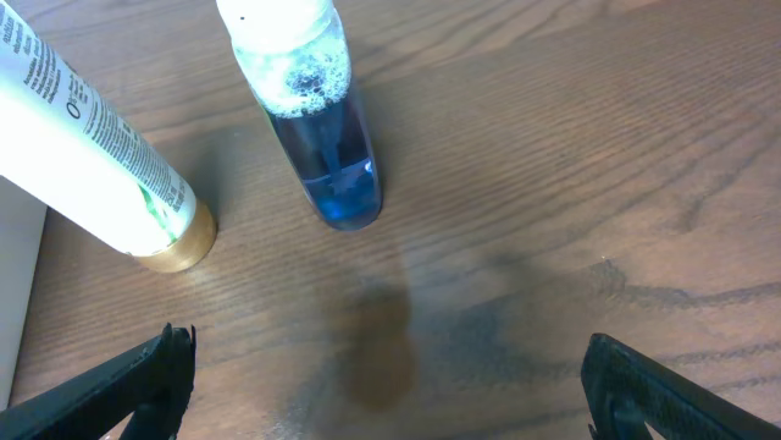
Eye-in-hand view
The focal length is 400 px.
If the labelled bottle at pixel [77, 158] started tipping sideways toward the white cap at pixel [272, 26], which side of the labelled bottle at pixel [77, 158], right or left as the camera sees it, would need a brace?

right

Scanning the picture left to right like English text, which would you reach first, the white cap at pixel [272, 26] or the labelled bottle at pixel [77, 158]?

the labelled bottle

